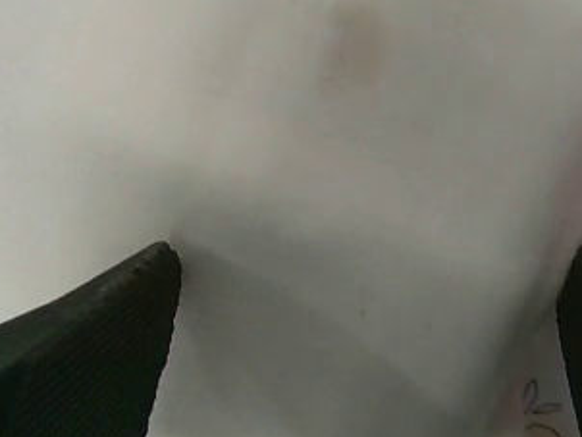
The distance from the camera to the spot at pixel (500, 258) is fourteen centimetres.
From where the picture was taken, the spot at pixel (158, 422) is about sixteen centimetres away.
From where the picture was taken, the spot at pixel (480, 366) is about fifteen centimetres away.
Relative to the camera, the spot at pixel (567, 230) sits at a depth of fourteen centimetres.
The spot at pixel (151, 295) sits thirteen centimetres from the camera.
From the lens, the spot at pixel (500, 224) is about fourteen centimetres away.
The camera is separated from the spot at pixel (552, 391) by fifteen centimetres.
